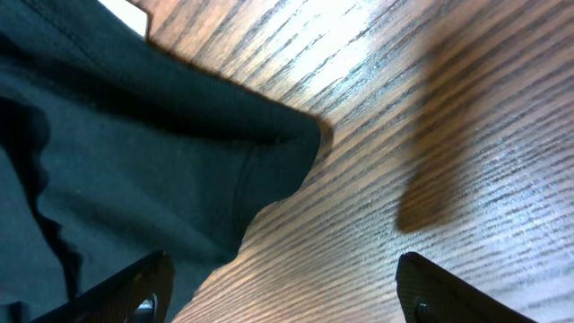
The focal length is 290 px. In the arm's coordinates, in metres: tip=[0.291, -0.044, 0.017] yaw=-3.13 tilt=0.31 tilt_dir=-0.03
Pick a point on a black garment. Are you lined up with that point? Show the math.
Black garment: at (150, 153)
Spot straight below the gripper: (304, 219)
Error right in the picture ≈ -0.071 m
Error up in the picture ≈ 0.020 m
Picture right, in the arm's axes = (cos(yaw), sin(yaw)) = (cos(-3.13), sin(-3.13)) = (-1.000, -0.012)
Picture up, in the arm's axes = (-sin(yaw), cos(yaw)) = (0.012, -1.000)
Move = error right · picture right + error up · picture up = -0.071 · (-1.000, -0.012) + 0.020 · (0.012, -1.000) = (0.071, -0.019) m
Goal = tip + move = (0.291, -0.044) + (0.071, -0.019) = (0.362, -0.063) m
Length of the move = √(0.071² + (-0.019)²) = 0.073 m
Lined up (within 0.02 m)? 0.073 ≥ 0.02, so no
